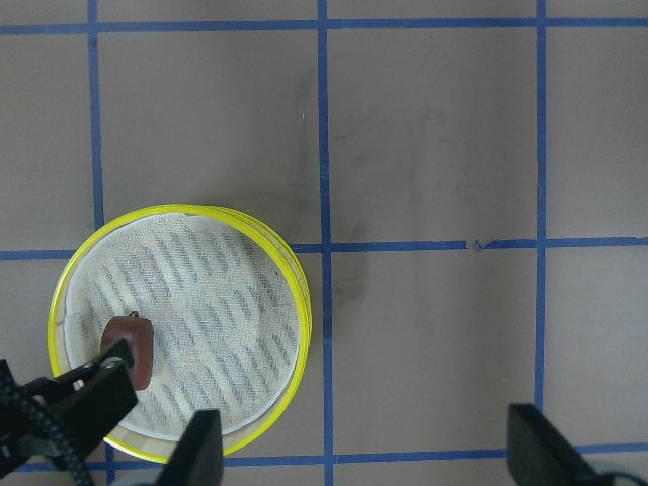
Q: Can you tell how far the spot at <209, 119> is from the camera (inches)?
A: 19.8
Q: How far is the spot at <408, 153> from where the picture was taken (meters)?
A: 0.512
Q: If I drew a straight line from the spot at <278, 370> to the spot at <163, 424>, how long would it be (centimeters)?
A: 12.0
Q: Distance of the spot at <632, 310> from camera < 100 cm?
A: Yes.
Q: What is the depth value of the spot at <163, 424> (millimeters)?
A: 436
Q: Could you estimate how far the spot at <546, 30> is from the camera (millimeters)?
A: 508
